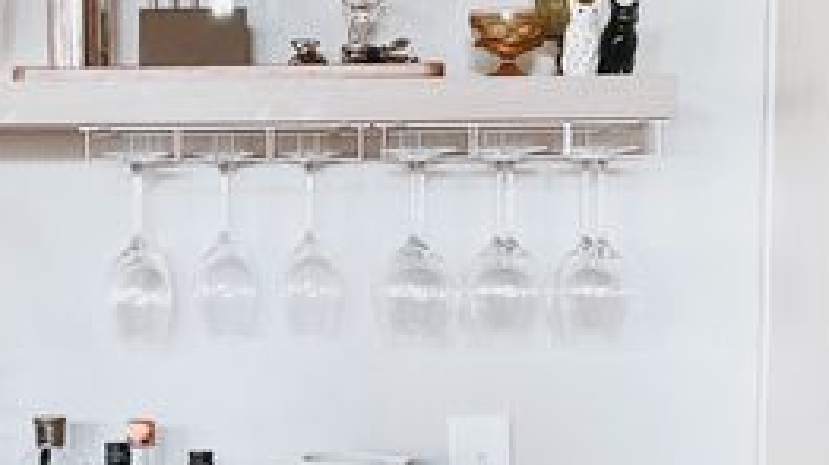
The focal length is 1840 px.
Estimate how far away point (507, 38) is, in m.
2.373
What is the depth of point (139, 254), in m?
2.516
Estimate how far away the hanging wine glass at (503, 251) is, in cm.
253.4
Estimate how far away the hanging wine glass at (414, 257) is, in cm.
252.5
